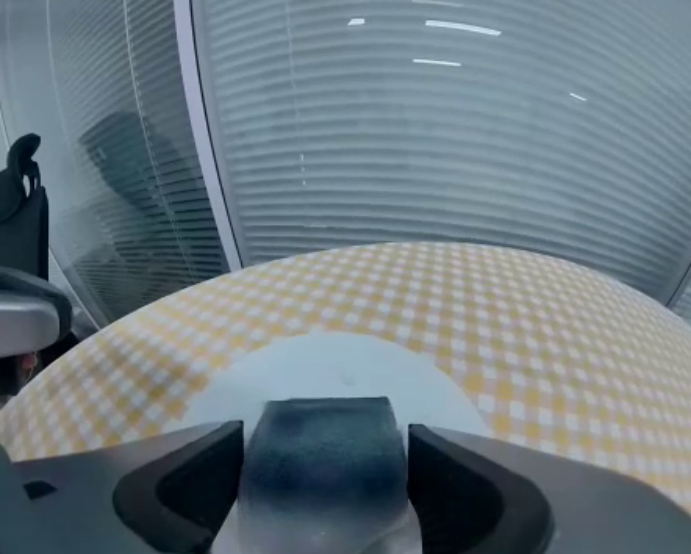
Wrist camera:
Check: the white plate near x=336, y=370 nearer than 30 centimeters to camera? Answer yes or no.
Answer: Yes
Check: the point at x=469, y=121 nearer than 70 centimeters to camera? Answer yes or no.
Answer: Yes
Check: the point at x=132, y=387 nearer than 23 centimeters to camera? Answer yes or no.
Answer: Yes
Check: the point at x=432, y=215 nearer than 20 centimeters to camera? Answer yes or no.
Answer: No
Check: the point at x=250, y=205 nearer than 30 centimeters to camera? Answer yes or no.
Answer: No
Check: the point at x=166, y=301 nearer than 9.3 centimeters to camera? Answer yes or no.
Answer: No
